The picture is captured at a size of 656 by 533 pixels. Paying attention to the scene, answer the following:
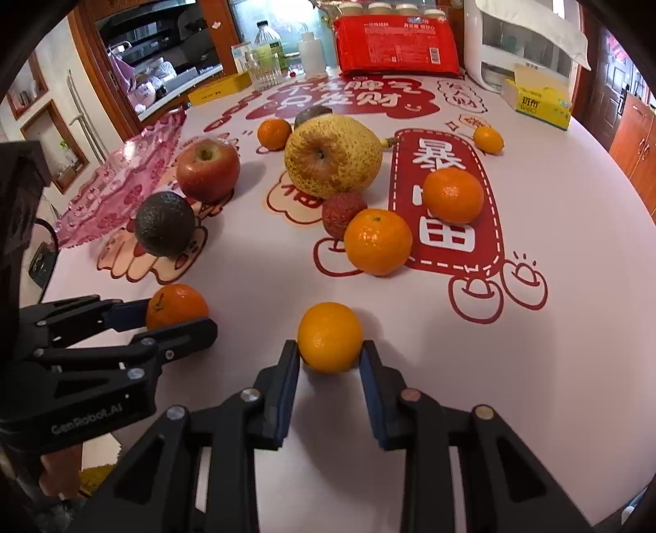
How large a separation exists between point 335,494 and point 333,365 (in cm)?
7.4

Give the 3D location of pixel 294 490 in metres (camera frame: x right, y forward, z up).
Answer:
(-0.018, 0.098, -0.110)

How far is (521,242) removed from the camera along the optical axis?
0.153m

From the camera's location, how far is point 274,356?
14.0 cm

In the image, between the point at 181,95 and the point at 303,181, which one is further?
the point at 181,95

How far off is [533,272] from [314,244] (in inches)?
6.53

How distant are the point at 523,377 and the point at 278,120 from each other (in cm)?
32.3

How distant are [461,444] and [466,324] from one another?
0.280 feet

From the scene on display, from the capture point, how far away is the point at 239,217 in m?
0.206

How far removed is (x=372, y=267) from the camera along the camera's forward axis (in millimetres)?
141

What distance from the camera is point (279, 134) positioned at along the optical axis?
239 mm

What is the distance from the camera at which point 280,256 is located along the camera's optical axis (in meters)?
0.176

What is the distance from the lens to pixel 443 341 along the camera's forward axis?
0.424ft

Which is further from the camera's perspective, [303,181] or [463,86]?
[463,86]

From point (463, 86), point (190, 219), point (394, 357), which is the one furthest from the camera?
point (463, 86)

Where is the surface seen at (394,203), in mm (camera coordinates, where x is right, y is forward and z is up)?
(52, 188, 63)

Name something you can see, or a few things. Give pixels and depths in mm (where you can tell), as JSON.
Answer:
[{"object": "small orange", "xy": [330, 335], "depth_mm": 106}, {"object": "table", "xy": [553, 328]}]

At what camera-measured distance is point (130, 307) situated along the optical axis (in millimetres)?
126
